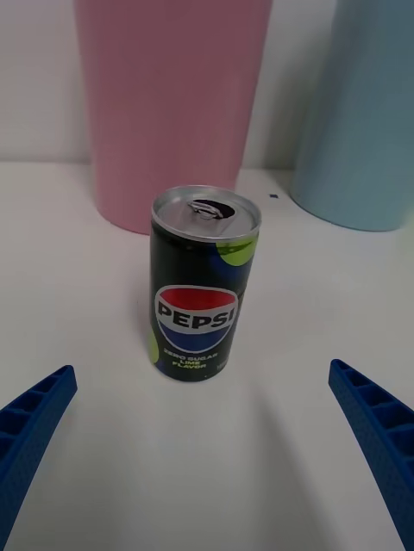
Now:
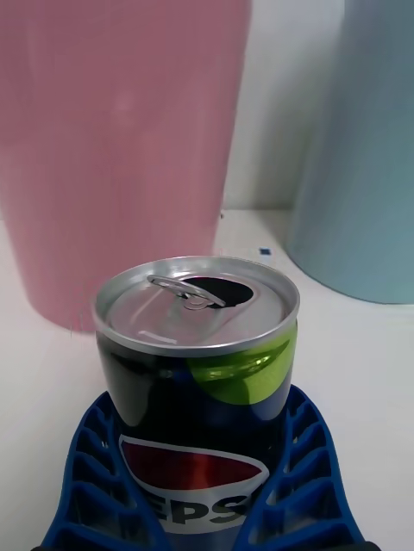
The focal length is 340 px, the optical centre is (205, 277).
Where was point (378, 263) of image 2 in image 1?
[359, 197]
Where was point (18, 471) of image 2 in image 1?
[119, 294]
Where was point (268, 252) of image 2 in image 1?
[276, 196]
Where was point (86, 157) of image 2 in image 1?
[167, 98]
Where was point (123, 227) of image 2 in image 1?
[184, 149]
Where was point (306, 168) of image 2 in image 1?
[308, 127]
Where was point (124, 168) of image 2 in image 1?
[189, 106]
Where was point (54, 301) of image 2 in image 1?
[127, 208]
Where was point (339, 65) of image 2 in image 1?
[334, 46]
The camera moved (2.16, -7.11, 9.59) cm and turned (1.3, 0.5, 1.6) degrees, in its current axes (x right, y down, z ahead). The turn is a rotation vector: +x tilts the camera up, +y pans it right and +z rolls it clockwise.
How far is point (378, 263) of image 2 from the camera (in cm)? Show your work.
Match in image 1: (359, 197)
Lens distortion: small
Corrected for the turn = (359, 197) rotated by (-1.3, -0.5, -1.6) degrees = (352, 201)
Disparity in y = 201 - 263 = -62 px
Pixels from centre = 201 - 277 = -76 px
Depth = (focal length * move down - pixels from centre * move ahead) / disparity = (340 * (-7.11) - (-76) * 9.59) / (-62) = (-2417.4 - (-728.84)) / (-62) = -1688.56 / (-62) = 27.2 cm
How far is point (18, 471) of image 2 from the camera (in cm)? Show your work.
Match in image 1: (119, 294)
Lens distortion: small
Corrected for the turn = (119, 294) rotated by (-1.3, -0.5, -1.6) degrees = (116, 304)
Disparity in y = 304 - 471 = -167 px
Pixels from centre = 304 - 277 = 27 px
Depth = (focal length * move down - pixels from centre * move ahead) / disparity = (340 * (-7.11) - 27 * 9.59) / (-167) = (-2417.4 - 258.93) / (-167) = -2676.33 / (-167) = 16.0 cm
